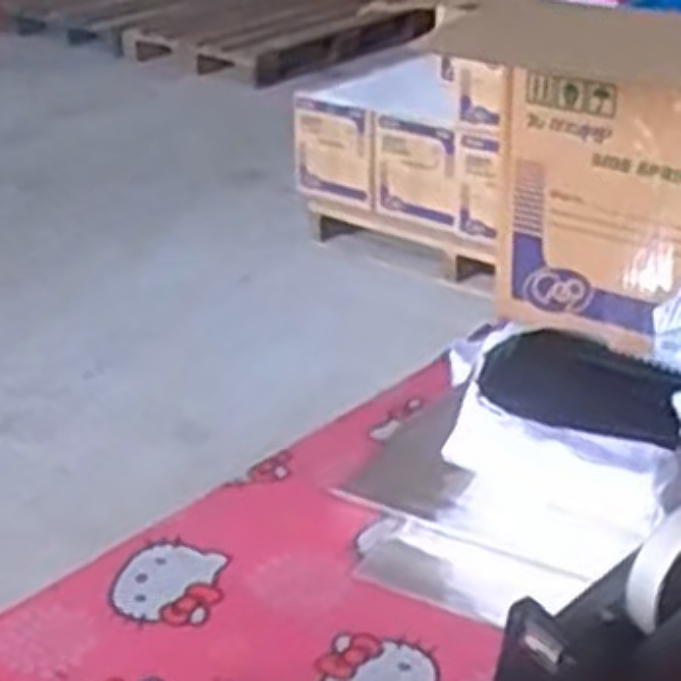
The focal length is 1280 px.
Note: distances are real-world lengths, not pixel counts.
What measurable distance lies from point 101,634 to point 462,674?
224mm

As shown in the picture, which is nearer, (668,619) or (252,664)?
(668,619)

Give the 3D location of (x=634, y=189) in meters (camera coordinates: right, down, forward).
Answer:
(0.243, -0.125, 1.051)

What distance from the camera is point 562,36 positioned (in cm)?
105.3

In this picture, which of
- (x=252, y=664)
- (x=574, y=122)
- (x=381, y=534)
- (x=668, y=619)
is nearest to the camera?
(x=668, y=619)

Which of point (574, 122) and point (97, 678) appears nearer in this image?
point (97, 678)

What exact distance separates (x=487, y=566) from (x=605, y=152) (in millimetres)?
387

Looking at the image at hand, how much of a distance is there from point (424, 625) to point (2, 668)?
0.835 ft

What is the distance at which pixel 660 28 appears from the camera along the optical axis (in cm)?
99.3

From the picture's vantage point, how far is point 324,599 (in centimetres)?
81.6

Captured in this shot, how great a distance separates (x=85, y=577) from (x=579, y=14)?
0.592 meters

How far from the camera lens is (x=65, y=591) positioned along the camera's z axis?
83.2 centimetres

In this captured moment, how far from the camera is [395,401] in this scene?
104.4cm

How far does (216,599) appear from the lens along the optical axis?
2.688 ft

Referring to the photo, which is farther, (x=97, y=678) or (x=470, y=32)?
(x=470, y=32)

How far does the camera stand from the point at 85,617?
31.61 inches

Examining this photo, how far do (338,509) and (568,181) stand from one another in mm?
382

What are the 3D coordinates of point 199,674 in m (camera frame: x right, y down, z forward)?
(-0.083, 0.196, 0.751)

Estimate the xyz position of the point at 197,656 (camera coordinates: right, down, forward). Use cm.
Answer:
(-8.5, 18.9, 76.4)

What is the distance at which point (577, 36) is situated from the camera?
1.042m

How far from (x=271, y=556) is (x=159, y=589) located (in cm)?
7.9

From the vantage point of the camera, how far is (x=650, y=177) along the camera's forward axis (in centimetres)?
103.5

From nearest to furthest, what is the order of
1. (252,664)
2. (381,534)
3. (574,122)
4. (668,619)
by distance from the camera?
(668,619) < (252,664) < (381,534) < (574,122)
